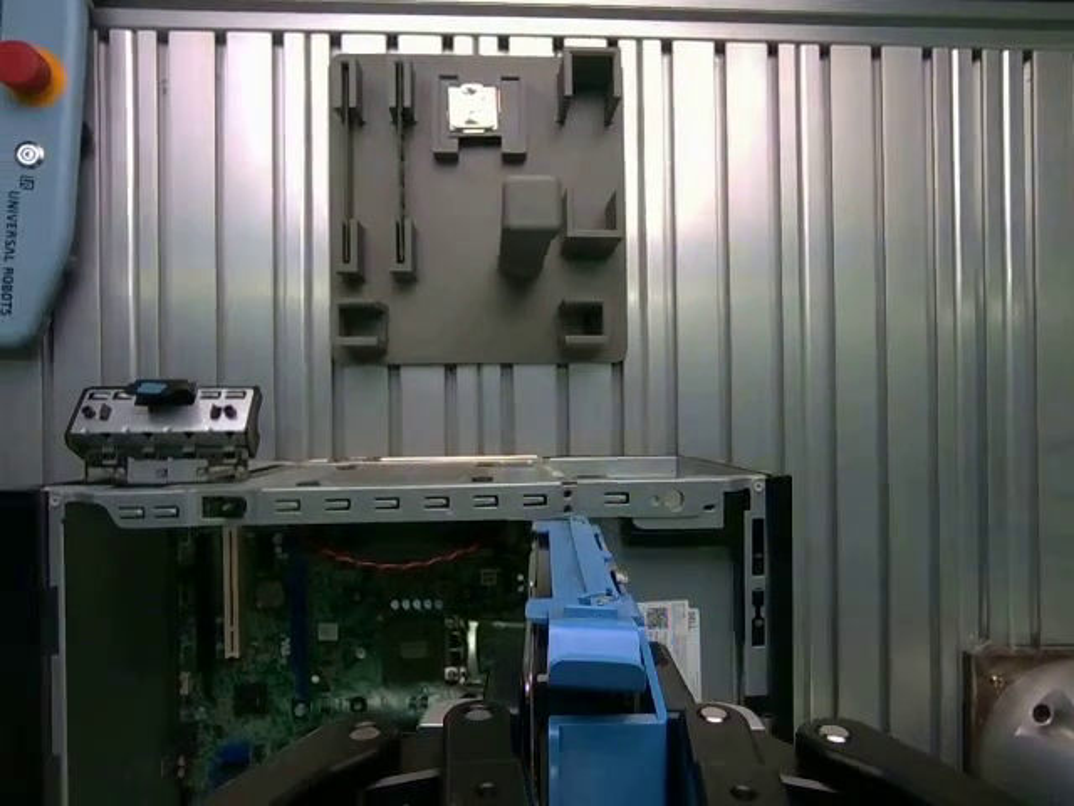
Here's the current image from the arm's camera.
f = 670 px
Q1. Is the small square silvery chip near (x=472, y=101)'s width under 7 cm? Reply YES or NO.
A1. YES

